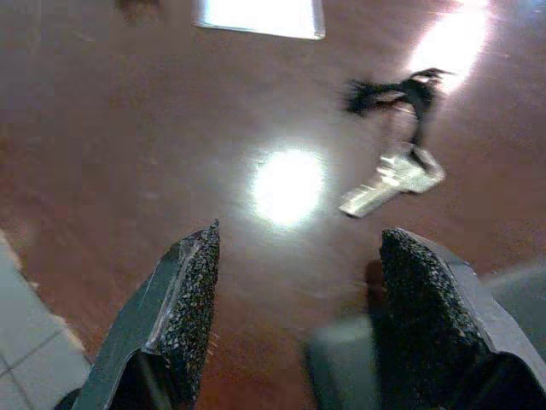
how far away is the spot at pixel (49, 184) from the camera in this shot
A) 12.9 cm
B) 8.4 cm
A)
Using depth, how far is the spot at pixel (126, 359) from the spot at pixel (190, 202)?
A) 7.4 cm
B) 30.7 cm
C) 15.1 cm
A)
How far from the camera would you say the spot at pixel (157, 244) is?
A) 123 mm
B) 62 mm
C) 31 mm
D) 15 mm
A)
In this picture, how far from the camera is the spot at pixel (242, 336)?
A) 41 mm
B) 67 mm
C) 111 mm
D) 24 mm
C)
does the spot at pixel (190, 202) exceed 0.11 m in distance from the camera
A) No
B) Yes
B)
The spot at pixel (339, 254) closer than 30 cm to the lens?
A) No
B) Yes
B)
